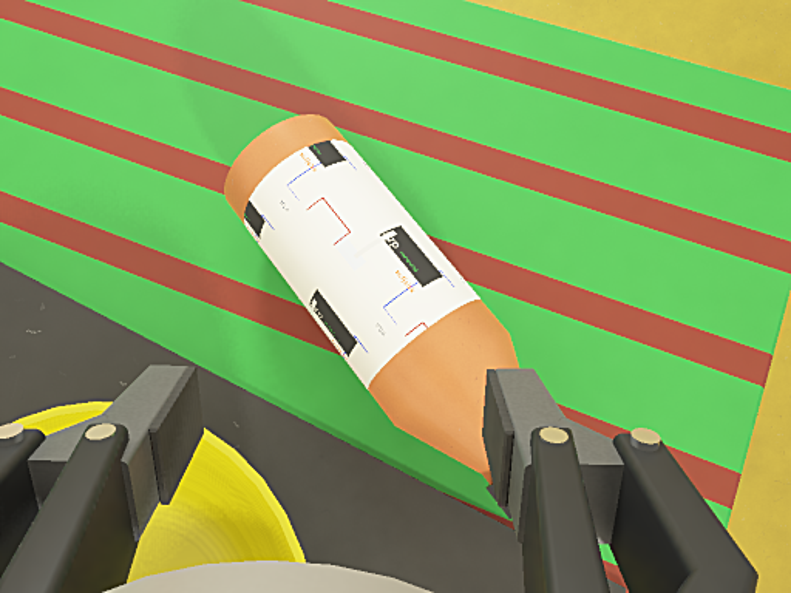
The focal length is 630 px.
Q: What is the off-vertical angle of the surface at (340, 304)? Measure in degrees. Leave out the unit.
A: 52
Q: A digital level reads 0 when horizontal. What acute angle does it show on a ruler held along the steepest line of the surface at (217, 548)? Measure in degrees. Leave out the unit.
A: 10
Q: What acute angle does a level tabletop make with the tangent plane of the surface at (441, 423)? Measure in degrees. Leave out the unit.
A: 45
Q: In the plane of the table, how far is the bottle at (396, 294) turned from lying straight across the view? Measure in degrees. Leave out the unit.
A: 53
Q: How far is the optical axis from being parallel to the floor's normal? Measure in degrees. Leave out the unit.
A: 16
